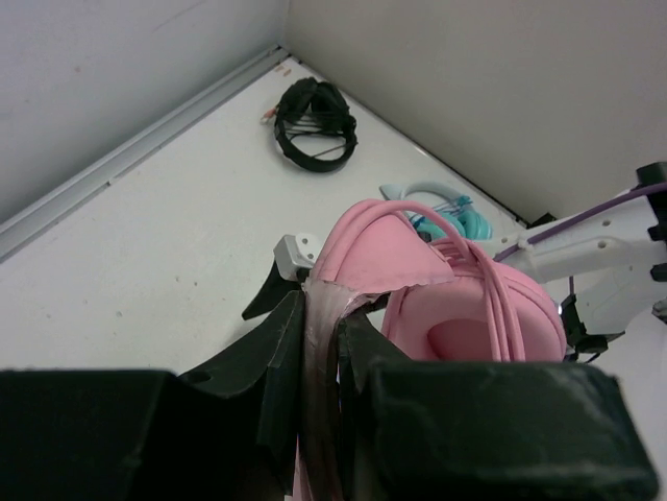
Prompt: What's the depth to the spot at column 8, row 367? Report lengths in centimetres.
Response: 48.7 centimetres

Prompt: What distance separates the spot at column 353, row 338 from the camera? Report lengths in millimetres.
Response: 95 millimetres

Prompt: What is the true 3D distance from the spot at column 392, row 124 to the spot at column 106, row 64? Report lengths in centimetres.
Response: 60.9 centimetres

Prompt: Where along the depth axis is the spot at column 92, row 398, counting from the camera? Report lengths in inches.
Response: 1.3 inches

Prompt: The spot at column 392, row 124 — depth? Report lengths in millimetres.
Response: 973 millimetres

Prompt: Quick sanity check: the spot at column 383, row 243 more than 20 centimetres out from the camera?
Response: no

